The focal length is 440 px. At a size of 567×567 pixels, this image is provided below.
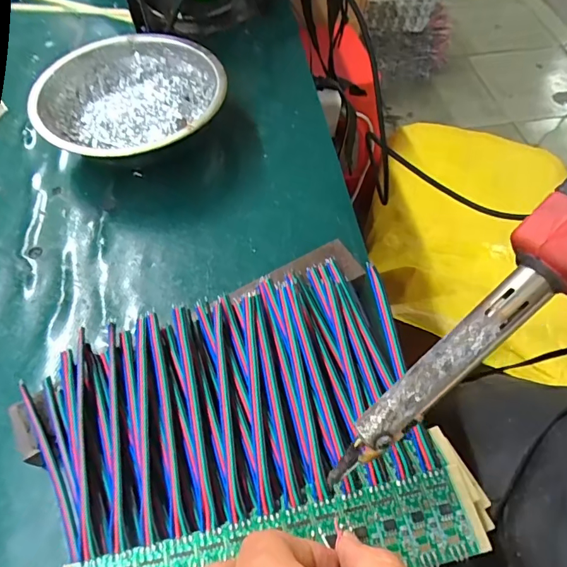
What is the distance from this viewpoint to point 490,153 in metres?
1.145

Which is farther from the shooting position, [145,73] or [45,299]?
[145,73]

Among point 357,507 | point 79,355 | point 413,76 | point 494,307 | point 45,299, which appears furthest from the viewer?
point 413,76

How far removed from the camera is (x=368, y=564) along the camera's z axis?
0.142 metres

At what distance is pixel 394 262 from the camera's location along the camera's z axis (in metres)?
0.942

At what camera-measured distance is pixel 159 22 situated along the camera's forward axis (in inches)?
14.85

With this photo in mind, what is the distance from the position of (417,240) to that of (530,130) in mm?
821

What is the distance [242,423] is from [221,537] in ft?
0.150

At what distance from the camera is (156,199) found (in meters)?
0.299

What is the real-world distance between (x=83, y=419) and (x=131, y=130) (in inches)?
8.07

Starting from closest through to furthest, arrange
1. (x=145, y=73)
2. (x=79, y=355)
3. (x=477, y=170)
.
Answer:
(x=79, y=355) < (x=145, y=73) < (x=477, y=170)

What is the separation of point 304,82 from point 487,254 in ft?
2.281

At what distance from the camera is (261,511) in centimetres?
18.5

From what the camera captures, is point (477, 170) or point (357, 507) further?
point (477, 170)

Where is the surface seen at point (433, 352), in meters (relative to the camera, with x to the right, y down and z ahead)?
(0.054, 0.025, 0.158)

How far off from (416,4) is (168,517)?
168.2 cm

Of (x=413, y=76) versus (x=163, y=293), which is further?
(x=413, y=76)

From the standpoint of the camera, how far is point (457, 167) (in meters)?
1.181

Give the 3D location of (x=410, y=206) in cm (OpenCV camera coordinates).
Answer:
(28.3, -17.2, 97.8)

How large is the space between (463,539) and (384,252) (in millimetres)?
811

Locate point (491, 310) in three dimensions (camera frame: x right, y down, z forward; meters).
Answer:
(0.073, 0.009, 0.153)

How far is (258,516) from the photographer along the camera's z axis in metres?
0.184

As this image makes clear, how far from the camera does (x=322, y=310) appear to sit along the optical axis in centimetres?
22.7
